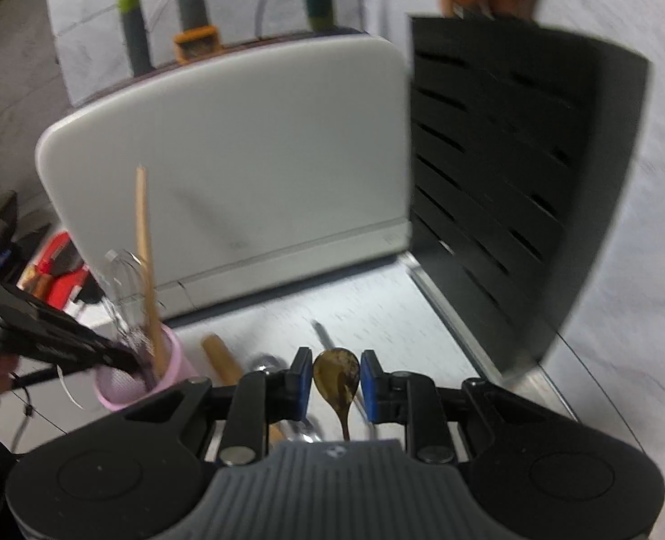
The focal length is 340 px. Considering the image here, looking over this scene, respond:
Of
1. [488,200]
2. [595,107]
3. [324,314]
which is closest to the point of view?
[595,107]

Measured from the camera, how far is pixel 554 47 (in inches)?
3.84

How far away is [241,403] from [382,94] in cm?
29.7

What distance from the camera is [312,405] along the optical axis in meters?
0.294

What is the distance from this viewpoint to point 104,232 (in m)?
0.281

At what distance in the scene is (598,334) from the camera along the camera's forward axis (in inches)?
6.79

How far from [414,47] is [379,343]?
274 millimetres

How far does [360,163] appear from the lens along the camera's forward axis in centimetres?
33.0

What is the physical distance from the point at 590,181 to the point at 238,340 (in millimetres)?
352

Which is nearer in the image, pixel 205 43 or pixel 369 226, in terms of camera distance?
pixel 205 43

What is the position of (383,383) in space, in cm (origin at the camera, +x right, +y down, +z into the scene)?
(1.6, 3.5, 9.8)

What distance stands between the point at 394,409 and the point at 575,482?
60 millimetres

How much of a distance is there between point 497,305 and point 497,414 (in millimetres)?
157

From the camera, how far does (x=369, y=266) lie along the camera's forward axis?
0.424m

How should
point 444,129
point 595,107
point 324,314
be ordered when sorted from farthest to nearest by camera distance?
point 324,314 → point 444,129 → point 595,107

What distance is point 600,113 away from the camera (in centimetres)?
9.1

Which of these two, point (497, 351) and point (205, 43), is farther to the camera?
point (205, 43)

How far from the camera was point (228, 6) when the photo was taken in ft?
0.975

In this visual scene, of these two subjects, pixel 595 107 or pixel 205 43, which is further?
pixel 205 43

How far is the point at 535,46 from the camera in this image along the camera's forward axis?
4.21 inches

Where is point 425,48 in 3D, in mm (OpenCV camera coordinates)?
(62, -152, 188)

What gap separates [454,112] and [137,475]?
229 millimetres

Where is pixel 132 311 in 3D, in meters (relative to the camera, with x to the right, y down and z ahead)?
(-0.239, 0.049, 0.349)
